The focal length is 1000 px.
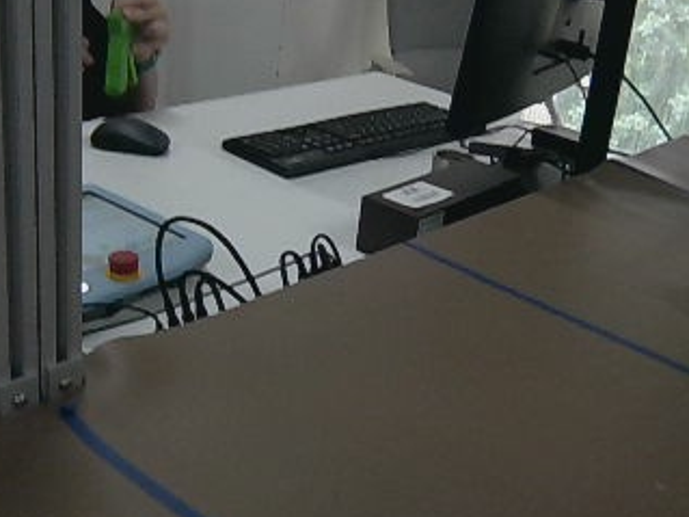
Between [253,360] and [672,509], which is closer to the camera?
[672,509]

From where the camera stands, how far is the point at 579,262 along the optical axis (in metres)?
1.00

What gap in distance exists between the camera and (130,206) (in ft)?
3.99

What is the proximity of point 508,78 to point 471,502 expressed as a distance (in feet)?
2.23

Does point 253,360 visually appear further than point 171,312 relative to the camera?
No

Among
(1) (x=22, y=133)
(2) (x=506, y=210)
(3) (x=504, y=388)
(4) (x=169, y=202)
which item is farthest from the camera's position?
(4) (x=169, y=202)

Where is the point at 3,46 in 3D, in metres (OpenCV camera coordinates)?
(-0.183, -0.114, 0.545)

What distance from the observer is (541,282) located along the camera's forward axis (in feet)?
3.09

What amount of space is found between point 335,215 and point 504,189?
223 millimetres

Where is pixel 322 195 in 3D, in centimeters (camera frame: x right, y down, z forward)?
(-2.9, -8.6, 137.9)

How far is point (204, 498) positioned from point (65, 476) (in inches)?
3.33

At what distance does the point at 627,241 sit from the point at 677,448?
15.67 inches

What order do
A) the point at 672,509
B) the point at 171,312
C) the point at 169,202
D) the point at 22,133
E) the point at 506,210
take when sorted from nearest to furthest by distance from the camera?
the point at 22,133 → the point at 672,509 → the point at 171,312 → the point at 506,210 → the point at 169,202

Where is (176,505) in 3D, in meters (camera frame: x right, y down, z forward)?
(-0.099, 0.146, 0.598)

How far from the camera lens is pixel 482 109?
1.16 metres

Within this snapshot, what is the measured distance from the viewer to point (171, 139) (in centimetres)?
153.3

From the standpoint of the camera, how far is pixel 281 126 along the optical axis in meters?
1.62

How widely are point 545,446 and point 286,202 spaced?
0.72 m

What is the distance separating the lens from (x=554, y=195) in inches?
46.20

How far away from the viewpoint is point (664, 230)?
3.615 feet

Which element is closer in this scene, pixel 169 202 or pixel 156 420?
pixel 156 420

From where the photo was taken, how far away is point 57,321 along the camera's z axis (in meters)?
0.61

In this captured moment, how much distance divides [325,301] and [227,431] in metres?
0.22
